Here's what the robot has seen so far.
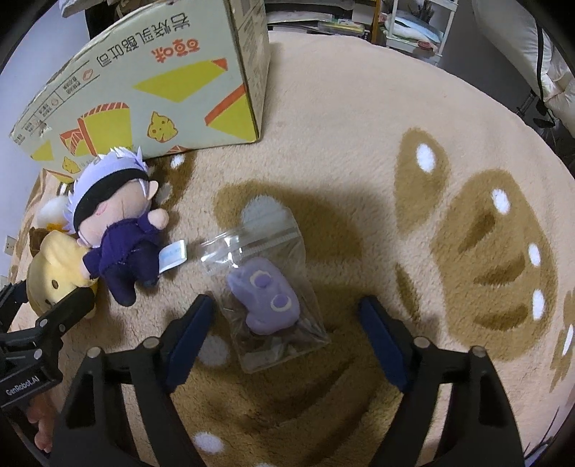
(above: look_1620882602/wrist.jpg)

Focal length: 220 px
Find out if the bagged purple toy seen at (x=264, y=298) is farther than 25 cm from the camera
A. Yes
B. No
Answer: B.
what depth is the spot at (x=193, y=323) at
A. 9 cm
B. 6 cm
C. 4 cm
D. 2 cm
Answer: A.
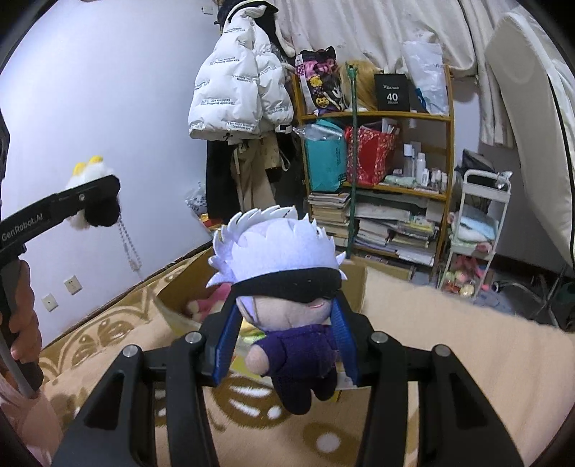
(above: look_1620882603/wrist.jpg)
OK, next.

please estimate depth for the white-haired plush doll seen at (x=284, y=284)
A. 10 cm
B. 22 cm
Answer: A.
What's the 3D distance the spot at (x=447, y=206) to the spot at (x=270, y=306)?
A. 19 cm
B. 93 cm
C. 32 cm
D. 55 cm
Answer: B.
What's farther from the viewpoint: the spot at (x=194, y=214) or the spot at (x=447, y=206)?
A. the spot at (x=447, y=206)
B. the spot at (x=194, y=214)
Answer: B.
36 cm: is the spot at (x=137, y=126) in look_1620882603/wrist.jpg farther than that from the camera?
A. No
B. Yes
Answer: B.
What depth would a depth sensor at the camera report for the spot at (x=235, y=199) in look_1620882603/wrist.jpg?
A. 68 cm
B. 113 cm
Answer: B.
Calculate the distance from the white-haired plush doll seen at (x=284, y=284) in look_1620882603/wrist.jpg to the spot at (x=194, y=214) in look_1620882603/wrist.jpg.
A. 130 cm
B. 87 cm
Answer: A.
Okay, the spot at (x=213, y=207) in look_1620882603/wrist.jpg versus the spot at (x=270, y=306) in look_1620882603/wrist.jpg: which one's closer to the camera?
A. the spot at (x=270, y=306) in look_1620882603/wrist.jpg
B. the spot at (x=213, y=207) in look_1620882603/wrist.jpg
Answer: A.
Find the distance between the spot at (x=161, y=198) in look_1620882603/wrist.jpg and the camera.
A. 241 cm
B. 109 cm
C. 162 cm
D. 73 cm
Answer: B.
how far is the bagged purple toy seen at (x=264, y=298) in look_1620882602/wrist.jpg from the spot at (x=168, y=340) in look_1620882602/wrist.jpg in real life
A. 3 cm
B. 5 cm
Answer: B.
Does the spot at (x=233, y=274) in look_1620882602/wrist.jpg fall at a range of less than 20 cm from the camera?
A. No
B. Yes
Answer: B.
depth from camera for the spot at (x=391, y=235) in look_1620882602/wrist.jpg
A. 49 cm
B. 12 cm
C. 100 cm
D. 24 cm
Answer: B.
